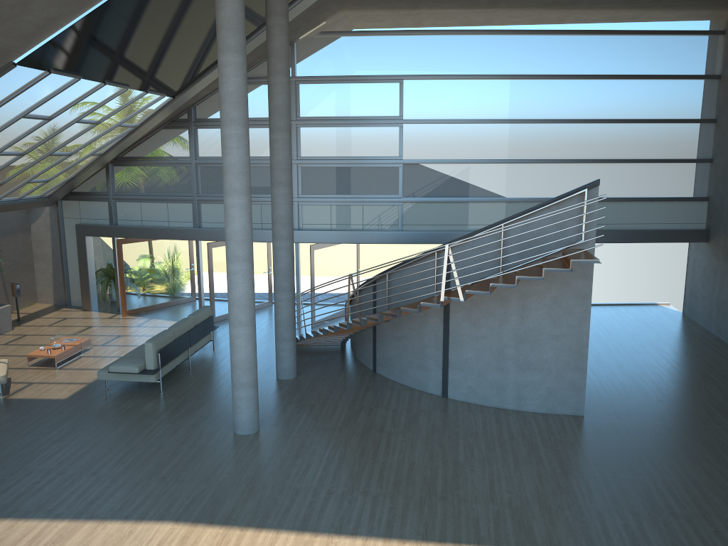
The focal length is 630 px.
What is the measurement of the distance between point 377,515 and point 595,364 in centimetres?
677

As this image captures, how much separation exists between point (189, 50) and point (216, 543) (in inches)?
335

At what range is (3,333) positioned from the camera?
47.3 ft

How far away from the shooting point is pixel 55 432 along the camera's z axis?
30.4 ft

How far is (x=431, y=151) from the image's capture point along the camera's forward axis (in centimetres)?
1443

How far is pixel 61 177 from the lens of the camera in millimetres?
14893

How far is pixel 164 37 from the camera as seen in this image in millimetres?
10293

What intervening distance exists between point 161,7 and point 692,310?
44.7 ft

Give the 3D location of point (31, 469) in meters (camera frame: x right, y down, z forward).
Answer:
(-4.30, 2.54, 8.16)

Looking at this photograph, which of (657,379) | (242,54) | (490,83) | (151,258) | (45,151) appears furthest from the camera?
(151,258)

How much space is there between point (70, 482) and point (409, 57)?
10771 millimetres

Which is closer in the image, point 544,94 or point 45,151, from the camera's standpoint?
point 45,151

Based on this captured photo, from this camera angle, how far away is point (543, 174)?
47.9 ft

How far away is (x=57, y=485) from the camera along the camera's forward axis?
7.77 metres

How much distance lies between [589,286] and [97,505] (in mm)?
7238

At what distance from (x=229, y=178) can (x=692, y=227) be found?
1151cm

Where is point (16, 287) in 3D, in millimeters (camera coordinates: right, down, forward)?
(-8412, 353, 15271)

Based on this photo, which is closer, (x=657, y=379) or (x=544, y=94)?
(x=657, y=379)

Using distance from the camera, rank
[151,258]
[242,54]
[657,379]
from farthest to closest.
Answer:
[151,258], [657,379], [242,54]

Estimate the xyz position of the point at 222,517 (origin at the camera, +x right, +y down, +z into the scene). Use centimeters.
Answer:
(-159, 274, 707)

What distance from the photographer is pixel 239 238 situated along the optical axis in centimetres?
865

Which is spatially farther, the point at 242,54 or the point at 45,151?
the point at 45,151

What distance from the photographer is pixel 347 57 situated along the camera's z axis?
46.5 feet
